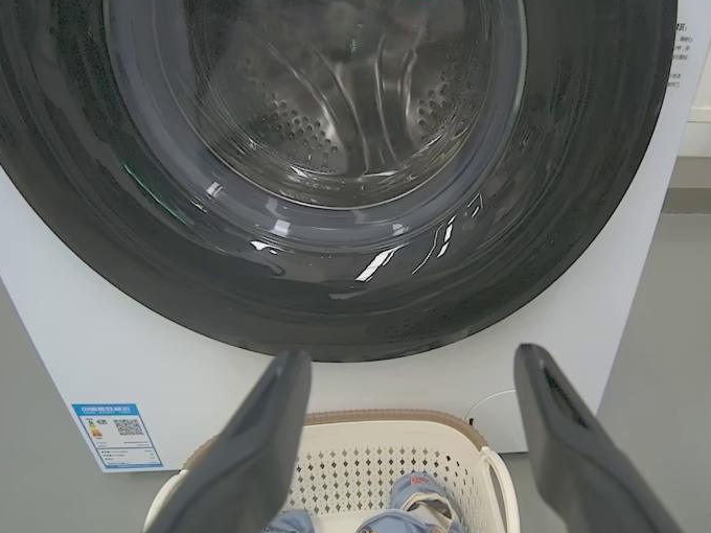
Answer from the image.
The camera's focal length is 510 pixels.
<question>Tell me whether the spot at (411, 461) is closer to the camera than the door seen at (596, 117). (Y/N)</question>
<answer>N</answer>
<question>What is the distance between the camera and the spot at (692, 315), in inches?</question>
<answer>~33 inches</answer>
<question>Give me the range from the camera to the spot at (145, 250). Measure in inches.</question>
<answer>~17 inches</answer>
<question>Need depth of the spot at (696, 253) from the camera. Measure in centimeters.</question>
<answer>~101 centimeters</answer>
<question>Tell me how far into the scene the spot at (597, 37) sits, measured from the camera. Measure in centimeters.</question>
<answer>~32 centimeters</answer>
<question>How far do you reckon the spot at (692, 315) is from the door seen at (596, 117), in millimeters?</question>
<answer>~667 millimeters</answer>
